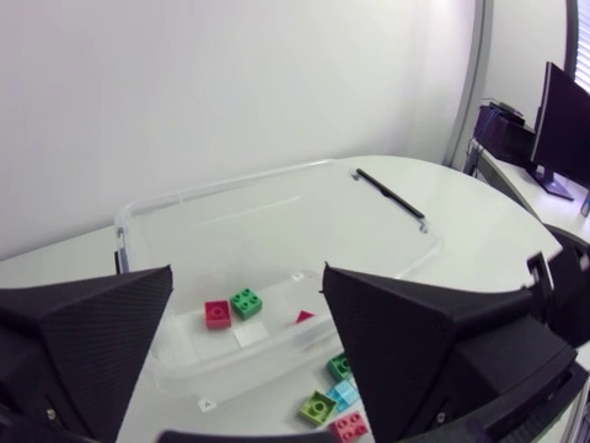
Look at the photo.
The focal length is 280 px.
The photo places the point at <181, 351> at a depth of three hundred millimetres.
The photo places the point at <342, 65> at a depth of six hundred eighteen millimetres.
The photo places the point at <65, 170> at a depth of three hundred forty-five millimetres.
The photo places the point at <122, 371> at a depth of sixty millimetres.
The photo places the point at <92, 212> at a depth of four hundred twenty millimetres.
